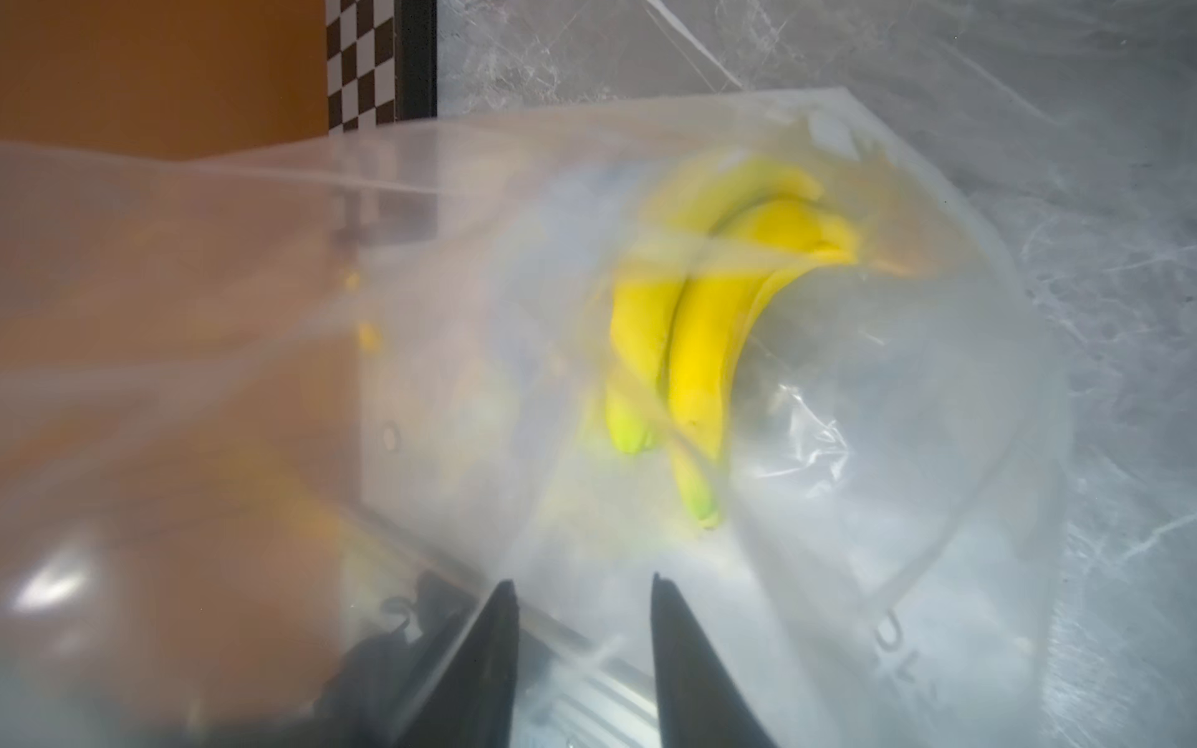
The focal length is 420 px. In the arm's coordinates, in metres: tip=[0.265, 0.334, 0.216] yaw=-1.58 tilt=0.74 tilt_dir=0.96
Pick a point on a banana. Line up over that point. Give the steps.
Banana: pixel (729, 292)
Going straight down, the gripper lands at: (786, 436)
Error right in the image ≈ -0.021 m
Error up in the image ≈ 0.078 m
Image right, in the arm's axes = (cos(yaw), sin(yaw)) = (cos(-1.58), sin(-1.58)) = (-0.009, -1.000)
Image up, in the arm's axes = (-sin(yaw), cos(yaw)) = (1.000, -0.009)
Move = error right · image right + error up · image up = -0.021 · (-0.009, -1.000) + 0.078 · (1.000, -0.009) = (0.078, 0.020) m
New position = tip + move = (0.265, 0.334) + (0.078, 0.020) = (0.343, 0.354) m
Distance to move = √(0.078² + 0.020²) = 0.081 m
Lined up before the move (within 0.02 m)? 0.081 ≥ 0.02, so no
